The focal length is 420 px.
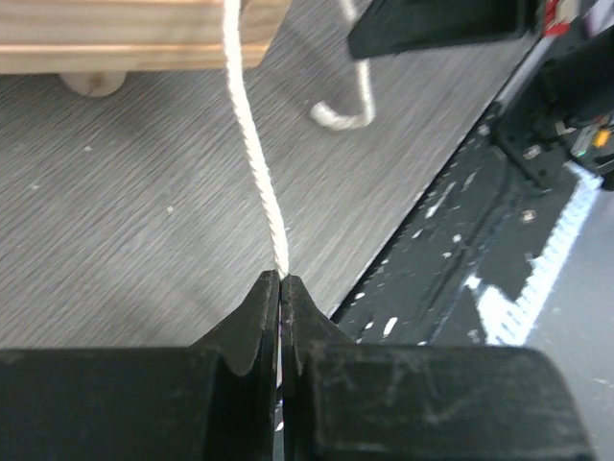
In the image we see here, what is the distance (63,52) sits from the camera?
13.9 cm

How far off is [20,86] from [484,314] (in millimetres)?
331

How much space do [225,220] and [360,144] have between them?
11.5 centimetres

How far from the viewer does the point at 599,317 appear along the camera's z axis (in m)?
0.354

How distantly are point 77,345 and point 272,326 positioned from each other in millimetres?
156

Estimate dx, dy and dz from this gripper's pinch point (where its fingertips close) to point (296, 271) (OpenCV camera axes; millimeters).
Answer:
(4, 7, 112)

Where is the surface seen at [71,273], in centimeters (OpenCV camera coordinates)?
(-12.4, 2.2, 21.0)

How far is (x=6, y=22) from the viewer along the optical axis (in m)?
0.121

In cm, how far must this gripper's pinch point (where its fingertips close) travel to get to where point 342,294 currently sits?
12.7

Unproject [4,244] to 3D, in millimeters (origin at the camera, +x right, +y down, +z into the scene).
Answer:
(-154, 7, 200)

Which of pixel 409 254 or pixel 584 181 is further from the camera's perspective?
pixel 584 181

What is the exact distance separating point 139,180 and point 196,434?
225 millimetres

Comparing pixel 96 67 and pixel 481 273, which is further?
pixel 481 273

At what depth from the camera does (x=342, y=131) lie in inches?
11.63

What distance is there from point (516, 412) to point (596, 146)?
0.462 metres

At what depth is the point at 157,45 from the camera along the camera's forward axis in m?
0.151

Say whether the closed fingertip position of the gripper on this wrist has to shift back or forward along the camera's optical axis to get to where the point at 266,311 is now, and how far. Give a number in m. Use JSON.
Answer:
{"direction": "back", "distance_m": 0.044}

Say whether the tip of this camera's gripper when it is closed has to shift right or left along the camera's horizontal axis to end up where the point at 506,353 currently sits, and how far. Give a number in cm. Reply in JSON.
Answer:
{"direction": "right", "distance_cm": 2.7}

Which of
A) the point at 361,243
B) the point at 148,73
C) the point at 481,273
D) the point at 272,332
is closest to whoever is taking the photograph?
the point at 272,332

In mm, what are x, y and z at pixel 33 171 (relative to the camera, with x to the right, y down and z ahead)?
(-146, -32, 212)

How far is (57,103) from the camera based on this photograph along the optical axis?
0.734ft

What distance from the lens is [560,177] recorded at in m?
0.370

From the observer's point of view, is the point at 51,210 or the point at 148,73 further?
the point at 148,73

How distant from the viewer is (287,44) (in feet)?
0.958

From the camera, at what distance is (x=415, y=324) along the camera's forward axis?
0.933 feet

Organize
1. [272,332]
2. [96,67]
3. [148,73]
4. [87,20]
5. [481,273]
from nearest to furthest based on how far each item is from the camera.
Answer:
[272,332] < [87,20] < [96,67] < [148,73] < [481,273]

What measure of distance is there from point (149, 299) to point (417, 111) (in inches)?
9.45
